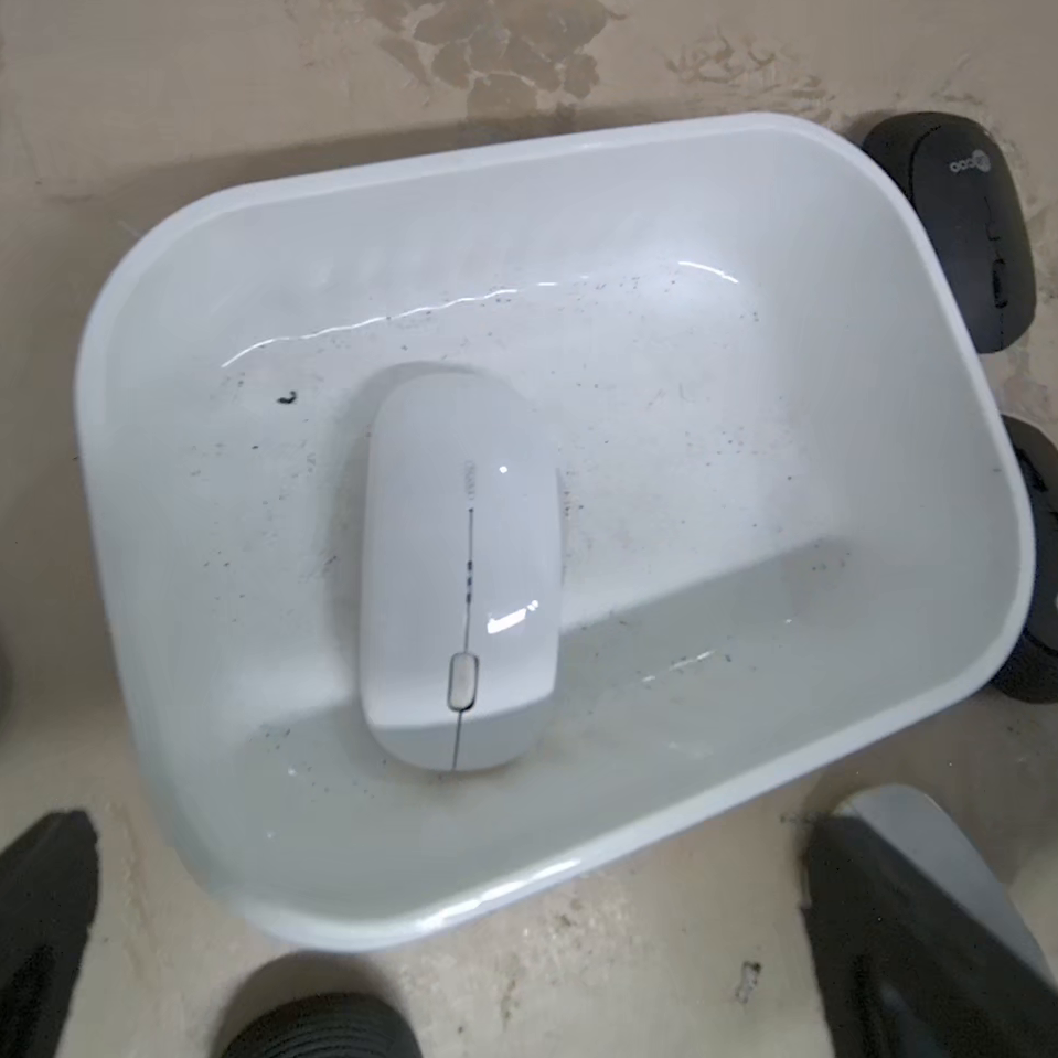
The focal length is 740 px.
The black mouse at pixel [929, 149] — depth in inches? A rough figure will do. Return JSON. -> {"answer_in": 12}
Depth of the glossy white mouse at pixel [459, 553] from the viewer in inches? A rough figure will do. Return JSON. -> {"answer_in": 8}
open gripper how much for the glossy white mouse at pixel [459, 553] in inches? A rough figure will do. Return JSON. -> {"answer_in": 2}
